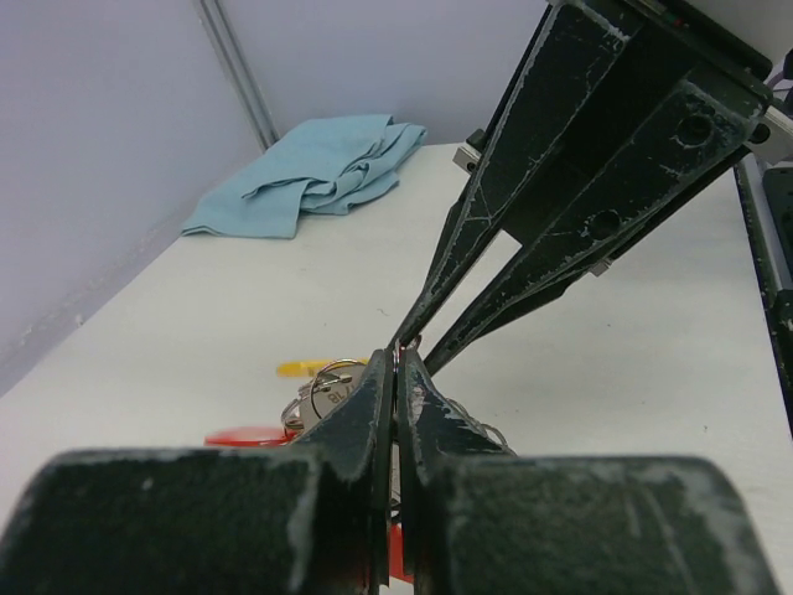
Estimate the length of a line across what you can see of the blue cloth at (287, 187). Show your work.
Physical size ~ 33.8 cm
Opposite edges: (203, 231), (411, 124)
Size in pixels = sqrt((411 - 203)**2 + (231 - 124)**2) = 234 px
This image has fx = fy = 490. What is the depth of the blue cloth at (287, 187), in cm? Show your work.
Depth = focal length * physical size / size in pixels = 490 * 33.8 / 234 = 70.8 cm
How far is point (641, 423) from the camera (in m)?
0.31
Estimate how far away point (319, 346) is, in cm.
44.7
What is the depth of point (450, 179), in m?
0.64
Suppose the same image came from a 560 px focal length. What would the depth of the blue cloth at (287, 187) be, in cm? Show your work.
Depth = focal length * physical size / size in pixels = 560 * 33.8 / 234 = 80.9 cm
